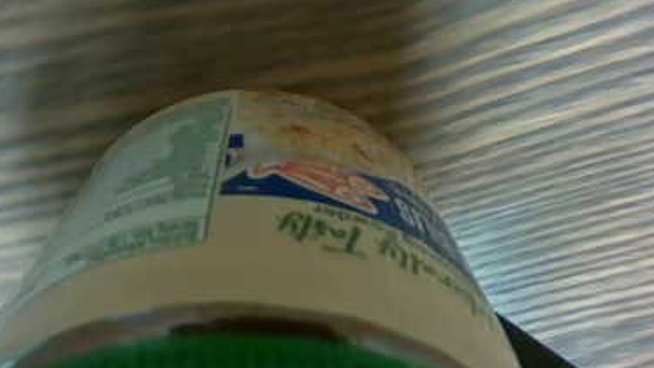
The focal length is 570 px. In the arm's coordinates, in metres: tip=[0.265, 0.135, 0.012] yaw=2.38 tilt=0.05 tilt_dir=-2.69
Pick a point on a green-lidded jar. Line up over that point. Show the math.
Green-lidded jar: pixel (250, 305)
Going straight down, the gripper lands at: (265, 261)
Gap right in the image ≈ -0.001 m
Gap up in the image ≈ 0.033 m (as if seen from straight overhead; perspective puts the point's pixel below the landing spot)
Image right, in the arm's axes = (cos(yaw), sin(yaw)) = (cos(2.38), sin(2.38)) = (-0.724, 0.690)
Image up, in the arm's axes = (-sin(yaw), cos(yaw)) = (-0.690, -0.724)
Move = gap right × image right + gap up × image up = -0.001 × (-0.724, 0.690) + 0.033 × (-0.690, -0.724) = (-0.022, -0.025) m
Goal = tip + move = (0.265, 0.135) + (-0.022, -0.025) = (0.243, 0.110) m
Length of the move = √((-0.022)² + (-0.025)²) = 0.033 m
Lined up to begin with (within 0.02 m)? 0.033 ≥ 0.02, so no
